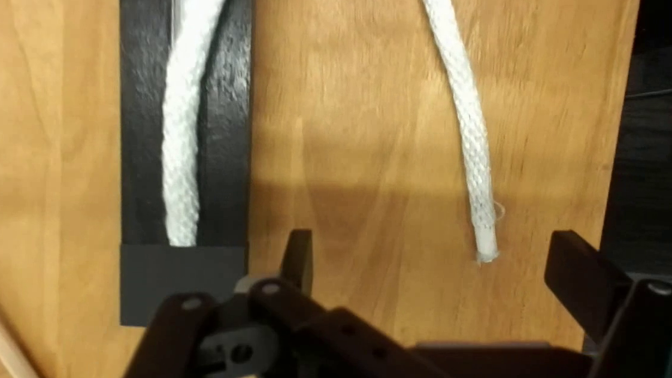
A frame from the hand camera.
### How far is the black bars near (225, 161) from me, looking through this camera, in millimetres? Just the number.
250

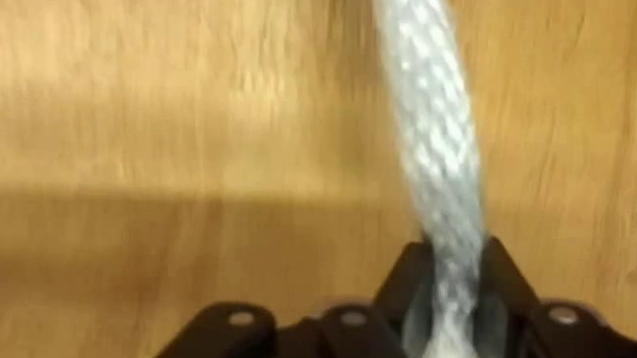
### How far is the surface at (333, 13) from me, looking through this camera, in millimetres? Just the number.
211

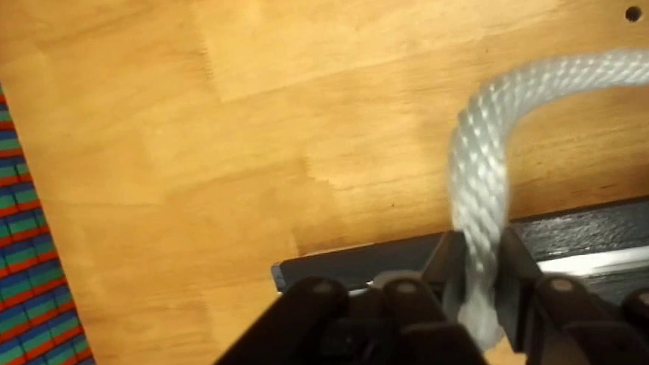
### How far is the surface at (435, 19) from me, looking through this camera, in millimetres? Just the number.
372

